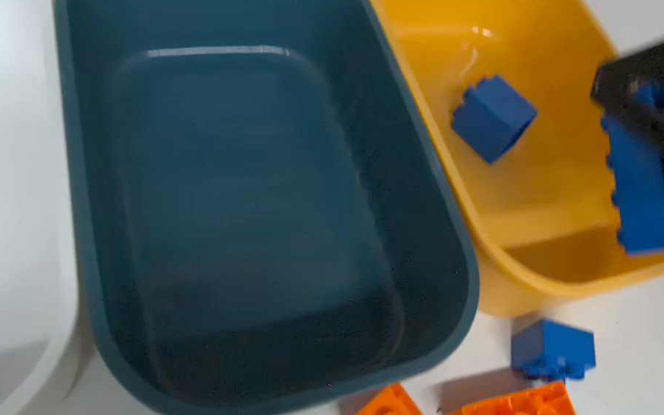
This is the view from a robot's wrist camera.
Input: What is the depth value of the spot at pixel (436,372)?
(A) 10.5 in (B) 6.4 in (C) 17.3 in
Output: A
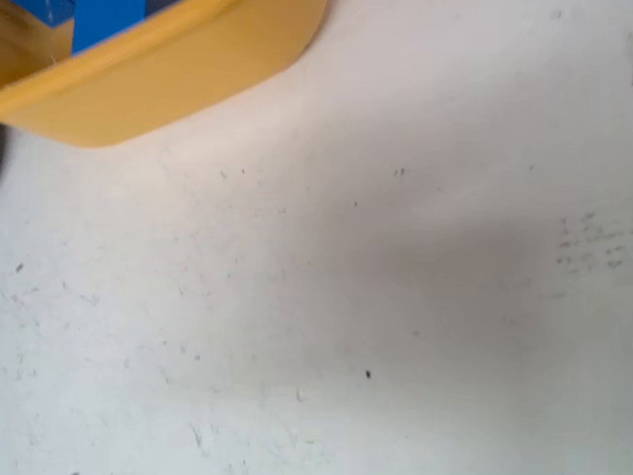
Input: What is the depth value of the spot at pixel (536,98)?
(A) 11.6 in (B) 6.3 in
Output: B
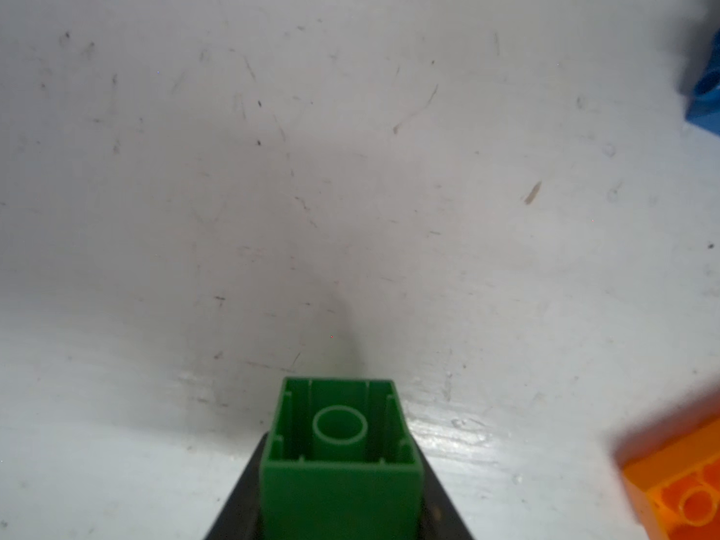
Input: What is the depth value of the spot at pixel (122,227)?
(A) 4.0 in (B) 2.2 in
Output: A
